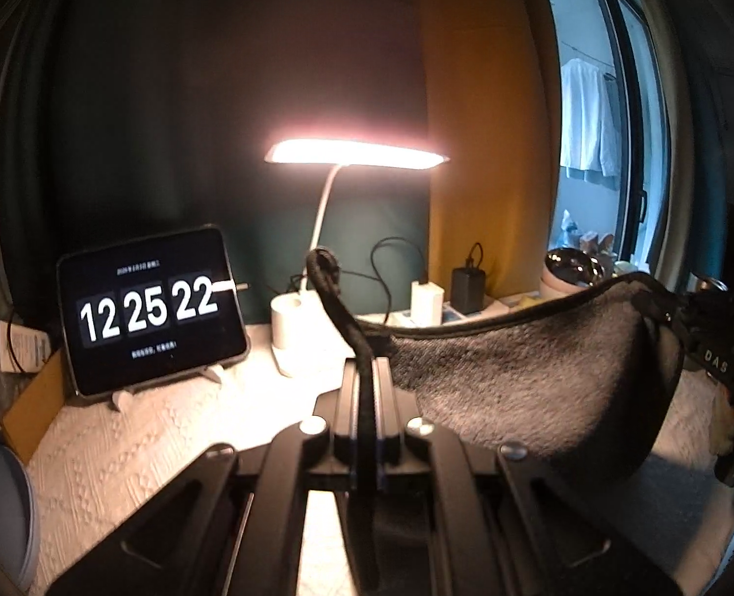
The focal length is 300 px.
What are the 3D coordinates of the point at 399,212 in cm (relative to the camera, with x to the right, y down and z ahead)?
(4.7, -12.2, 41.7)

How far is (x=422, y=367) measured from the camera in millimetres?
133

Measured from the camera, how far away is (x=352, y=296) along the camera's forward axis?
0.453 metres

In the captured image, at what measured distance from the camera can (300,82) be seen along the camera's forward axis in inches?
11.88

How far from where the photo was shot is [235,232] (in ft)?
1.238

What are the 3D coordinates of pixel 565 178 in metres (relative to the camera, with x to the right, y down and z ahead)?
(1.447, -0.864, 1.711)

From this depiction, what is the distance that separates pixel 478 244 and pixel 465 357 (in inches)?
13.90

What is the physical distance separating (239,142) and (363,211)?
0.194 metres

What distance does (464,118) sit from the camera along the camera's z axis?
14.96 inches

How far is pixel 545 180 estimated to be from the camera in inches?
17.20

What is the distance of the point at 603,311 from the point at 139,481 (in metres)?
0.391

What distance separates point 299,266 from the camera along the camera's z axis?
0.411 metres

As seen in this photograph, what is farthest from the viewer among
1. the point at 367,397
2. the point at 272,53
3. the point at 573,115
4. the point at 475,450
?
the point at 573,115

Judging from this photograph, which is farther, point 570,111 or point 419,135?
point 570,111

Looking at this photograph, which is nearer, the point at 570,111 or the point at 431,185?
the point at 431,185

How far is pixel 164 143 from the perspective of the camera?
0.938ft

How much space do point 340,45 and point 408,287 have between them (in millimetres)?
377

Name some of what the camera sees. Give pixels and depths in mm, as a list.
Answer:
- counter [145, 447]: 211 mm
- desk lamp [351, 153]: 224 mm
- towel [537, 383]: 119 mm
- clock tablet [150, 310]: 298 mm
